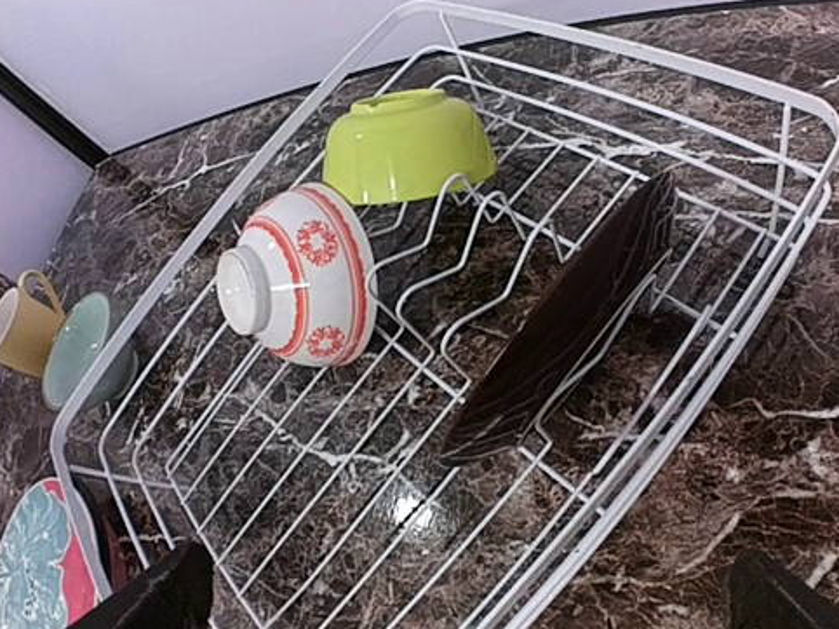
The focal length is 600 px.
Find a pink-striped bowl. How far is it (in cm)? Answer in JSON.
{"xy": [296, 290], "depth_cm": 30.9}
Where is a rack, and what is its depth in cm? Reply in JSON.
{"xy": [382, 572], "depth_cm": 31.9}
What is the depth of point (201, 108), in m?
0.728
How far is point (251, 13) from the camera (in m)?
0.565
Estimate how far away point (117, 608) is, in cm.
6.8
